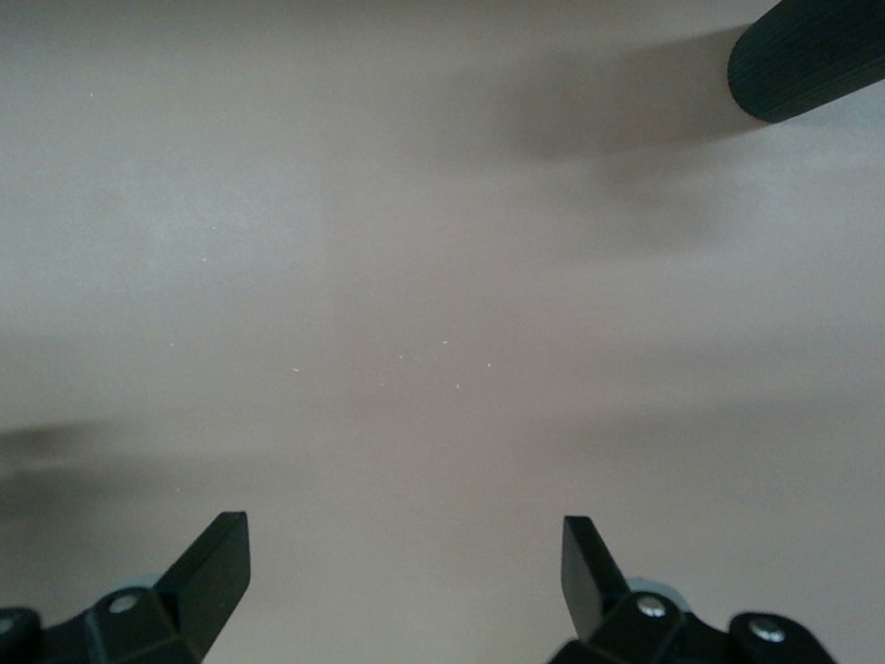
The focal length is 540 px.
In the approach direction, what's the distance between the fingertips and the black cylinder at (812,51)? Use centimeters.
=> 22.9 centimeters forward.
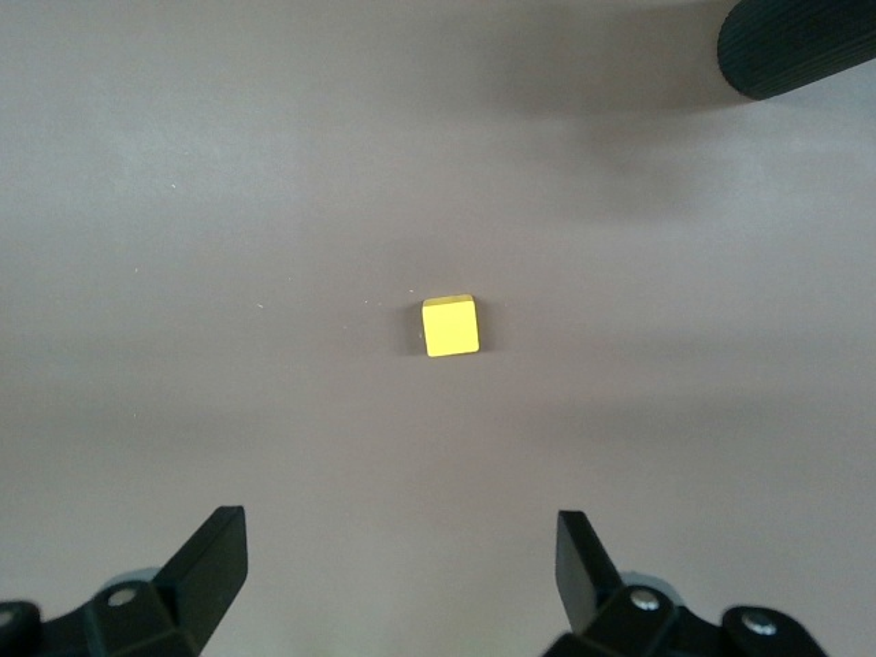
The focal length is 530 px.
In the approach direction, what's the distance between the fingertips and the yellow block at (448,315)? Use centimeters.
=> 32.4 centimeters forward.
